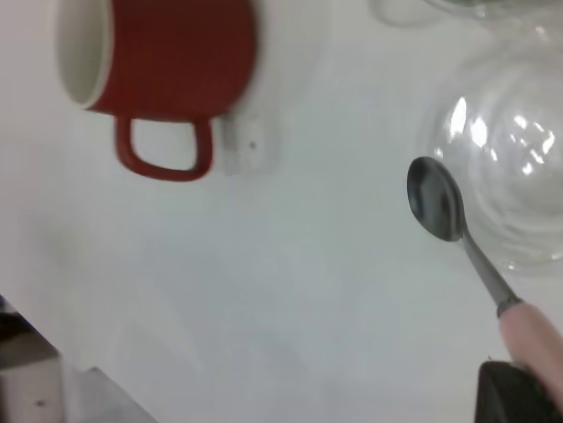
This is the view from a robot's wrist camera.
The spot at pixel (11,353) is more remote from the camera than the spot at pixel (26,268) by 2145 millimeters.
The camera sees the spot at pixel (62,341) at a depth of 686 millimeters.
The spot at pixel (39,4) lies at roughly 624 millimeters from the camera.
